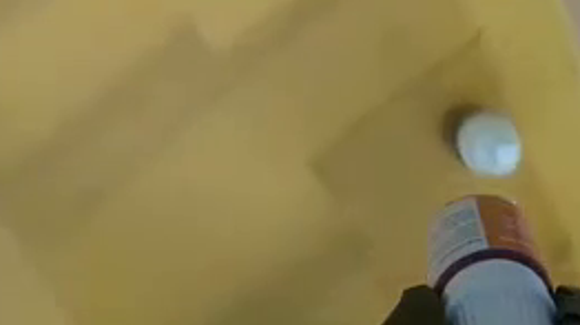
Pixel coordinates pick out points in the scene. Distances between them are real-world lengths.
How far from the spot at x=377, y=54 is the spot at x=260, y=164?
53 millimetres.
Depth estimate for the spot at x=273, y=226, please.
250 millimetres.
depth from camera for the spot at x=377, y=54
239 millimetres.
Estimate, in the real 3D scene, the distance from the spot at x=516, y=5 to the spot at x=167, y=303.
156 millimetres.
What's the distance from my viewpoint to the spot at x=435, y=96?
241 millimetres.
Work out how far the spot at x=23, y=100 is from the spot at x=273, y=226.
86 millimetres.
